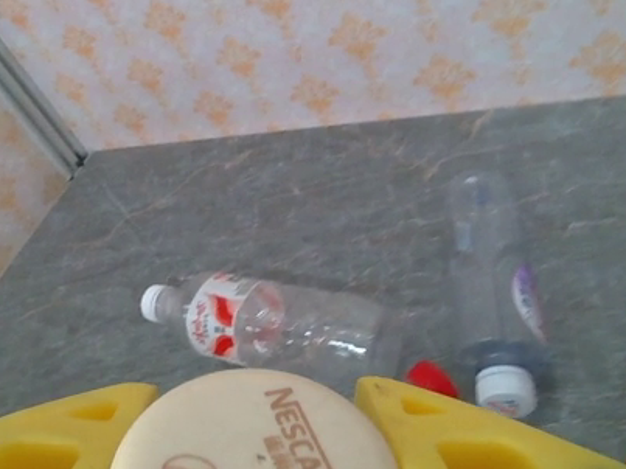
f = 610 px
the point at (463, 180) depth estimate: 0.489 m
sensor-to-point at (235, 70) distance: 0.675 m
depth to the point at (323, 457): 0.069 m
estimated 3D distance, the point at (235, 70) to the point at (131, 6): 0.138 m
measured distance the point at (463, 180) to the point at (281, 449): 0.442 m
distance camera to the point at (281, 449): 0.069 m
Euclidean the point at (213, 93)–the point at (535, 468): 0.687 m
